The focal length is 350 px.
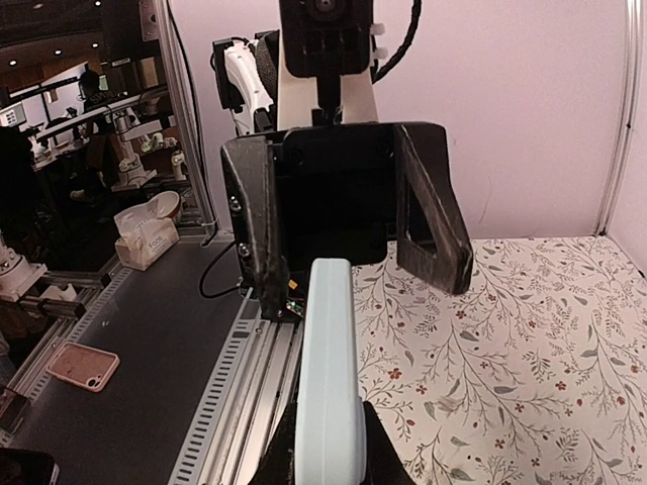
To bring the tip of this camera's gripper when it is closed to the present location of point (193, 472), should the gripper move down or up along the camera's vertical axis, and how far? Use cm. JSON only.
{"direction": "down", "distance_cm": 23.8}

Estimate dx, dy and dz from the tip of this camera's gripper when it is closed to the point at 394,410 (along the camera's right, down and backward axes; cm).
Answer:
(8.9, 17.0, -31.2)

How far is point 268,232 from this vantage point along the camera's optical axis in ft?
0.35

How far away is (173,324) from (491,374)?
539 millimetres

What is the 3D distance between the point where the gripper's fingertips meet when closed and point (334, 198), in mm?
99

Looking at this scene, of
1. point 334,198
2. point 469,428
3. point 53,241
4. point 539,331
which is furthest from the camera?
point 53,241

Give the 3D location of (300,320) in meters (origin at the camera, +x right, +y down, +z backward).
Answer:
(-0.041, 0.135, -0.564)

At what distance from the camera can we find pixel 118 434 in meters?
0.38

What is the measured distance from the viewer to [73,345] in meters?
0.53

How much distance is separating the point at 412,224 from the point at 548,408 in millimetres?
414

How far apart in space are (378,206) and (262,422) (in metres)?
0.37

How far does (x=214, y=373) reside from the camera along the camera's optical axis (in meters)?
0.48

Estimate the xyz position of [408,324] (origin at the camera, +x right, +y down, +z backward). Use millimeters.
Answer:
(134, 136, -532)

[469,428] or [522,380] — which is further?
[522,380]

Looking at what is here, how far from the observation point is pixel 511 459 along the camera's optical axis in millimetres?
314

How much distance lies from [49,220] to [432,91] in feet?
11.68

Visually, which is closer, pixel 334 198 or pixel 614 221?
pixel 334 198

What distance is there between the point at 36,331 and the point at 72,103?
12.151 ft

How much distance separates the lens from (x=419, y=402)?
0.41m

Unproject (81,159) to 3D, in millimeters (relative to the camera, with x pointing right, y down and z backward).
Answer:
(-2511, -835, -2870)

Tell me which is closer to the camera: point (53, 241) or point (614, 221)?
point (614, 221)

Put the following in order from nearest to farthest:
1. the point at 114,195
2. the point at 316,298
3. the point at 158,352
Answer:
the point at 316,298 → the point at 158,352 → the point at 114,195

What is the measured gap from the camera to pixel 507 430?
34.6 cm

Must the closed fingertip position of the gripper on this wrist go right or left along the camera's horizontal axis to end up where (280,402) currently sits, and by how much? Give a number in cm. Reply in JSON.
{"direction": "left", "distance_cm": 6.2}

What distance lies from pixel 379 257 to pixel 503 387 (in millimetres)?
376

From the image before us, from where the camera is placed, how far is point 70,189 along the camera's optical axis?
297.9cm

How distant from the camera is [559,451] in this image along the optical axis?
302 millimetres
